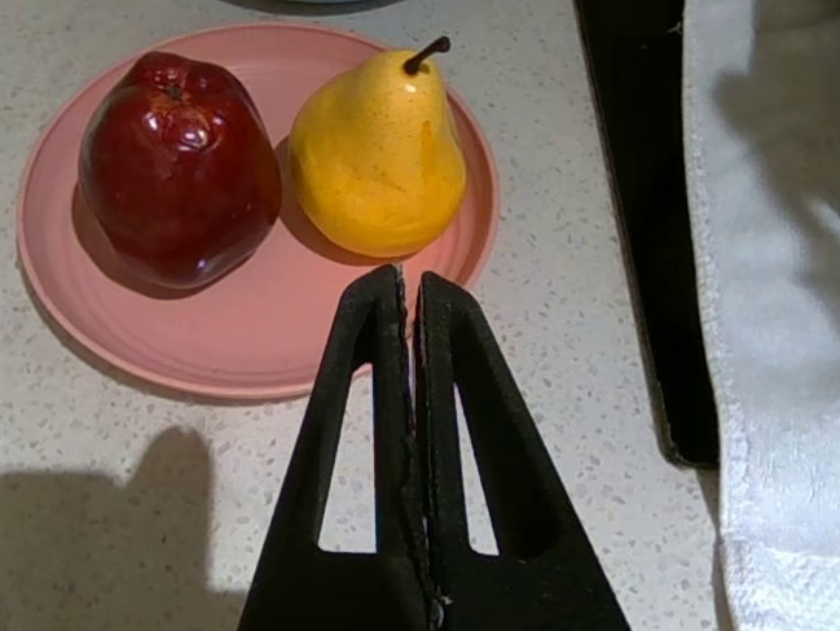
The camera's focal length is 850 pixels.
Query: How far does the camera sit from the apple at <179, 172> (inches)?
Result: 11.0 inches
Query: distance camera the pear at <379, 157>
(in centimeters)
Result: 29.6 centimeters
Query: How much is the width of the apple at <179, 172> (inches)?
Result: 2.9 inches
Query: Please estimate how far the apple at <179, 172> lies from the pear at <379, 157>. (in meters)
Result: 0.070 meters
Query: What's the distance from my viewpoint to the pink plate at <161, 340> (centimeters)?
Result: 32.3 centimeters
